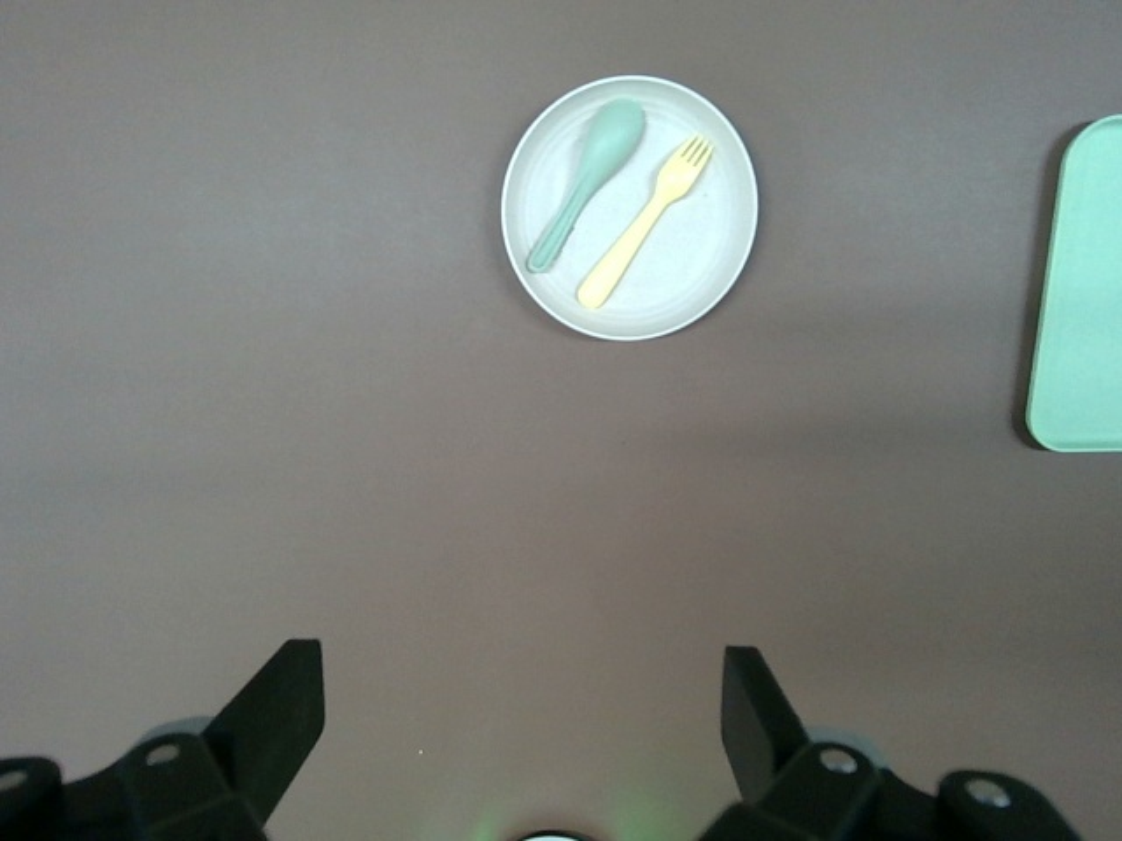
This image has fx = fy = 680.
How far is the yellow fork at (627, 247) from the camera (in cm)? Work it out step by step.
True size: about 15.9 cm
Edges: (586, 307), (703, 139)
Size in the image = sqrt((703 - 586)^2 + (307 - 139)^2) = 205 px
Distance = focal length * true size / size in the image = 680 * 15.9 / 205 = 52.7 cm
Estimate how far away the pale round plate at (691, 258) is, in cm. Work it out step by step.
True size: about 20.1 cm
Edges: (629, 76), (629, 339)
Size in the image = 339 - 76 = 263 px
Distance = focal length * true size / size in the image = 680 * 20.1 / 263 = 52.0 cm
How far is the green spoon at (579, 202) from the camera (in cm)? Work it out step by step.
True size: about 14.5 cm
Edges: (545, 271), (631, 100)
Size in the image = sqrt((631 - 545)^2 + (271 - 100)^2) = 191 px
Distance = focal length * true size / size in the image = 680 * 14.5 / 191 = 51.6 cm
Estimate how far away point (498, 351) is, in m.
0.58
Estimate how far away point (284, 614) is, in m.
0.64
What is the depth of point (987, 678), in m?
0.63
